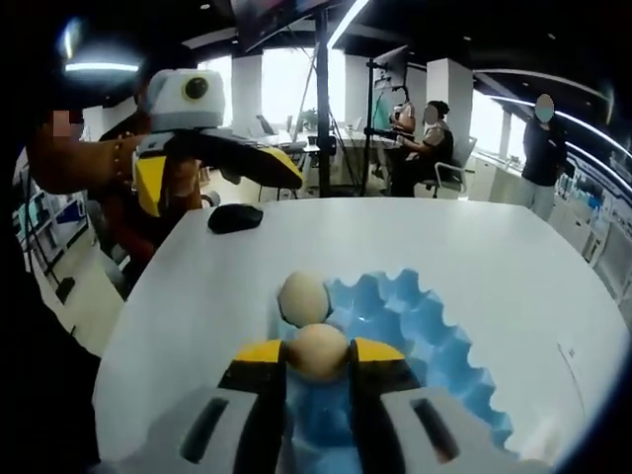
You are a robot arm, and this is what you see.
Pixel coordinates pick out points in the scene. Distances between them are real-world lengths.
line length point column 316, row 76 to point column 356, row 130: 200.2 cm.
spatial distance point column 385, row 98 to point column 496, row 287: 155.0 cm.
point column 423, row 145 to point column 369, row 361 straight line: 198.5 cm.
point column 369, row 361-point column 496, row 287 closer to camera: Point column 369, row 361.
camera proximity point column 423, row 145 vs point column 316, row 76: Point column 316, row 76.
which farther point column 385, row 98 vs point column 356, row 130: Point column 356, row 130.
